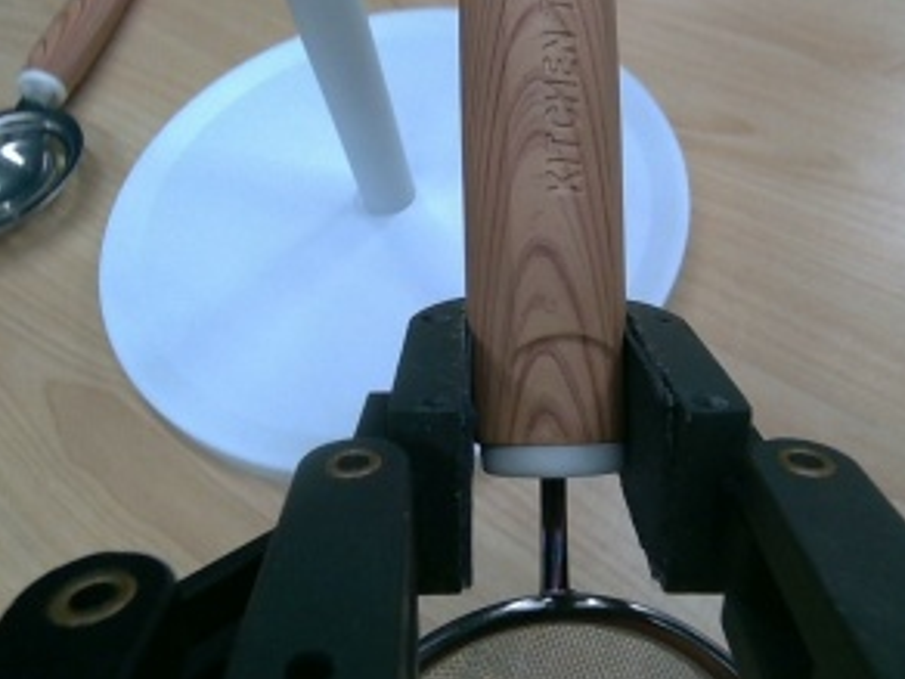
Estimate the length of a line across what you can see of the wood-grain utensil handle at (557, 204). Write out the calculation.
Physical size ≈ 2.2 cm
Edges: (465, 207), (620, 203)
Size in the image = √((620 - 465)² + (207 - 203)²) = 155 px
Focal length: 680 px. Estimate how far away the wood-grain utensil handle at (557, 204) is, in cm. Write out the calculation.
Distance from the camera = focal length · physical size / size in the image = 680 · 2.2 / 155 = 9.7 cm
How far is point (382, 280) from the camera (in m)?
0.223
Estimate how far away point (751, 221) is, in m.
0.235
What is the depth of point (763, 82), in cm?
26.8
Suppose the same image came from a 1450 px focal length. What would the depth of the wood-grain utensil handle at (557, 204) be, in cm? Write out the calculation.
Distance from the camera = focal length · physical size / size in the image = 1450 · 2.2 / 155 = 20.6 cm
